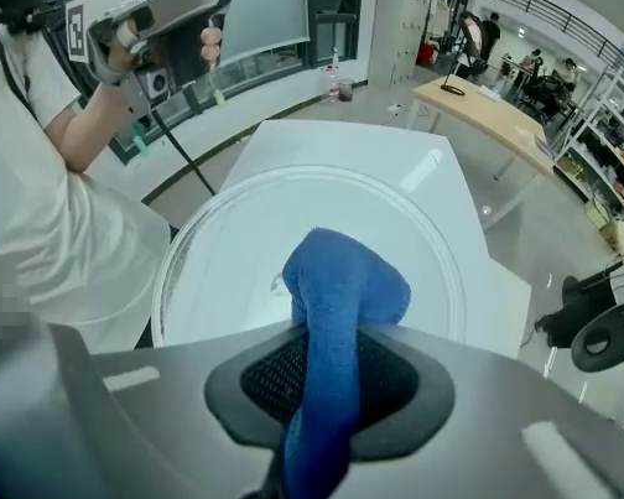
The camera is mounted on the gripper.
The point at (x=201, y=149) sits 1.681m from the camera.
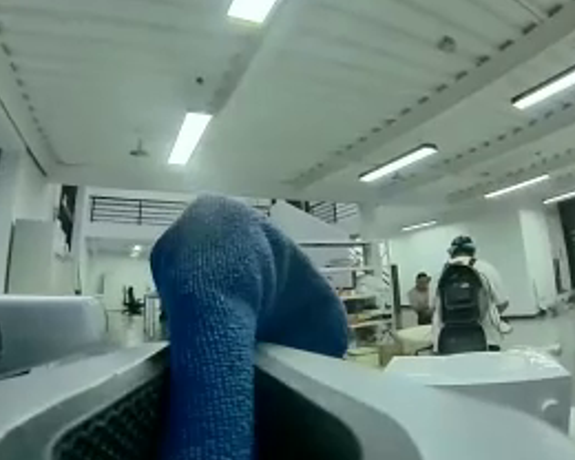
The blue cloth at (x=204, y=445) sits 0.075m from the camera.
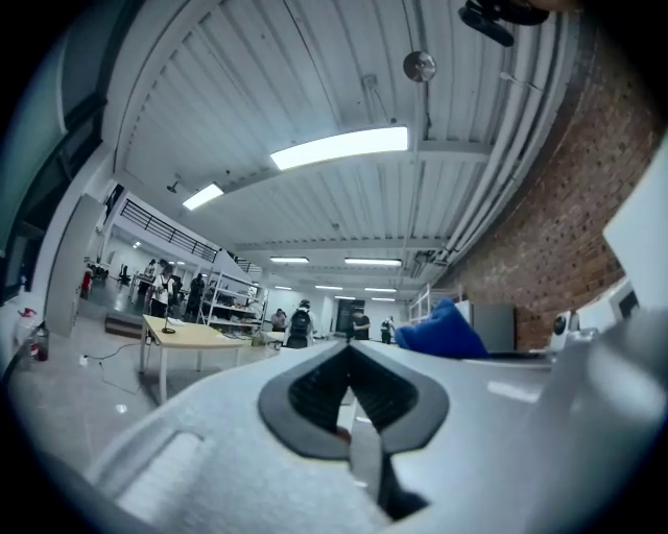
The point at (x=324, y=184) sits 1.863m from the camera.
